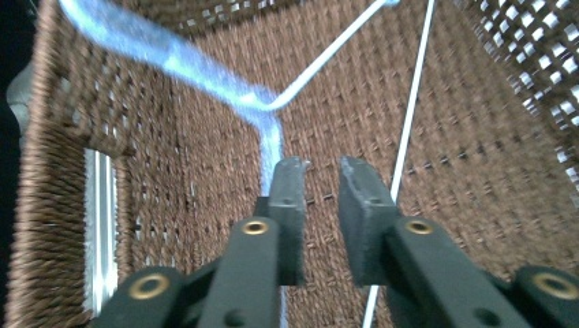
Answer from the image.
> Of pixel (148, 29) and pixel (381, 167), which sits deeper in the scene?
Pixel (148, 29).
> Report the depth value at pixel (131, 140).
About 7.2 in.
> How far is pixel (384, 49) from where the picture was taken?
About 9.3 in.
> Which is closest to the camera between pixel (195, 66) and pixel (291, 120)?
Pixel (291, 120).
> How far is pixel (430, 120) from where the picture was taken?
About 8.3 in.
